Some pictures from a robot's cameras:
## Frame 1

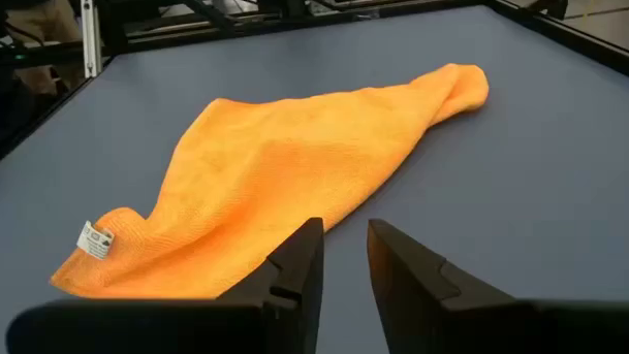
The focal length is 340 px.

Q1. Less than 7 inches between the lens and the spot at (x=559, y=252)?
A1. No

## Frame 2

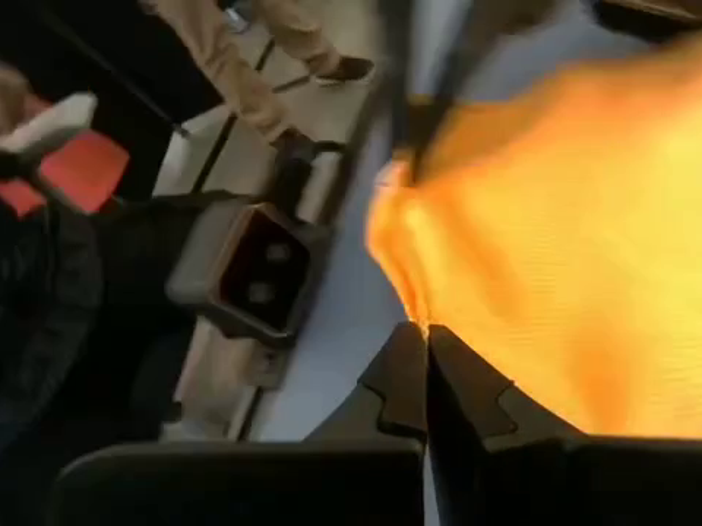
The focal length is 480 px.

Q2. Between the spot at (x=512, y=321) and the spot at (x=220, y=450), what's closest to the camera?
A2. The spot at (x=220, y=450)

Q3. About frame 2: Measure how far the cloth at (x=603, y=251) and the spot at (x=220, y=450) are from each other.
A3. 5.9 inches

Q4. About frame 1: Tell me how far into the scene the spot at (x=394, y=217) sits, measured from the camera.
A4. 10.2 inches

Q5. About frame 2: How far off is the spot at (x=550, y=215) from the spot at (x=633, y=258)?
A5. 1.3 inches

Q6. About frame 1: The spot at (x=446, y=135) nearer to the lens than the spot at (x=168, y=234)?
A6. No

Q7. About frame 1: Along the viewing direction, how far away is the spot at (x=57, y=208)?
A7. 11.6 inches

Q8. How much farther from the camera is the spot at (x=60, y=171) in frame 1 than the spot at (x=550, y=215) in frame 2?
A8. 6.8 inches

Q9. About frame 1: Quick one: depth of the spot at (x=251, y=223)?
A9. 10.4 inches

